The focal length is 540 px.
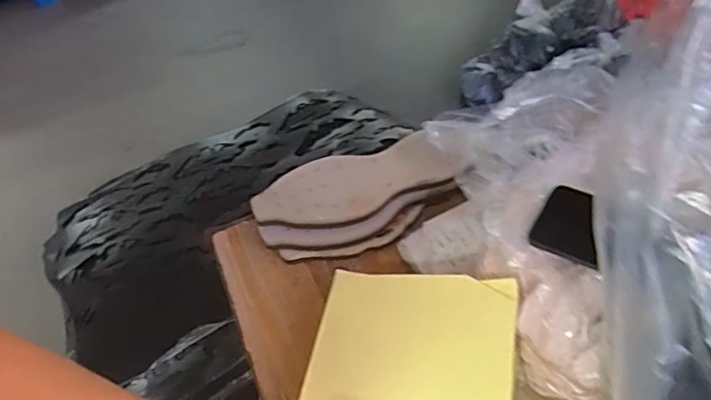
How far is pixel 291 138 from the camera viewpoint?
4.421ft

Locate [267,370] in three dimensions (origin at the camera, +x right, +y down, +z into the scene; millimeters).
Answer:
(-95, 184, 582)

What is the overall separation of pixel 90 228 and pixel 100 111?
910 mm

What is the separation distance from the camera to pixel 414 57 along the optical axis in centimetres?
211.9

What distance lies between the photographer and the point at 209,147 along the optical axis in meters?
1.352

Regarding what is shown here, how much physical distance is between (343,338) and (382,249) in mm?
162

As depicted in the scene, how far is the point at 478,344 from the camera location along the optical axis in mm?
487

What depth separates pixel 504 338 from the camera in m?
0.483

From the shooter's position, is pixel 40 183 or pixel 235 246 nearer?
pixel 235 246

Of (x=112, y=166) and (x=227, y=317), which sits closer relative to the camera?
(x=227, y=317)

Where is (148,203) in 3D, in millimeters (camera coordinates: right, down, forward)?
(-476, 8, 1241)

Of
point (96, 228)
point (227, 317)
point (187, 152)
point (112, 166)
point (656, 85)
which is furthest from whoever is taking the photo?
point (112, 166)

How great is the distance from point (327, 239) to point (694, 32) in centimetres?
48.0

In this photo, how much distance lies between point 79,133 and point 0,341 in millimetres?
1892

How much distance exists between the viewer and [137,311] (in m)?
1.043

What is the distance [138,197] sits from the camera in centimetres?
125.6

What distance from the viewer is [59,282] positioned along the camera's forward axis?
1.145 metres

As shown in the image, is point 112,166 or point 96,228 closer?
point 96,228

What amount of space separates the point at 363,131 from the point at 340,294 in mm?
782

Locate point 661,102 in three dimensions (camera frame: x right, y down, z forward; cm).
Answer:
(13.6, -4.3, 24.1)

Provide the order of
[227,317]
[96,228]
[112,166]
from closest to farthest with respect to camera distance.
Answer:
[227,317] → [96,228] → [112,166]

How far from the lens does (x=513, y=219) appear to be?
0.523 meters

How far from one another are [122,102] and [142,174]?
0.762 metres
